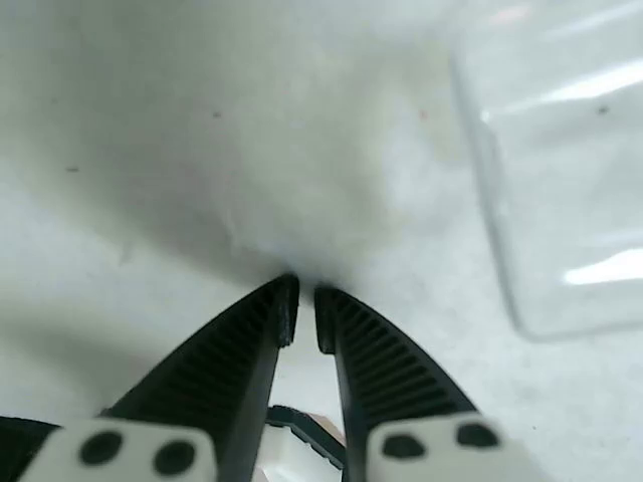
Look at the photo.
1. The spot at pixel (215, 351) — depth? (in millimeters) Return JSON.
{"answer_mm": 101}
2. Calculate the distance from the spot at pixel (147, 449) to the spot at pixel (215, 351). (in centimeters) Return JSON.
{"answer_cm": 3.0}
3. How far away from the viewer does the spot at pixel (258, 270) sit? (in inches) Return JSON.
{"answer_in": 5.5}
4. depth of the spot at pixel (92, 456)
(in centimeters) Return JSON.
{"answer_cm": 7.1}
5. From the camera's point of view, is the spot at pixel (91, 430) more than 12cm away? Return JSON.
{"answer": false}
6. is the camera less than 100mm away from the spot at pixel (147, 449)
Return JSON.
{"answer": true}
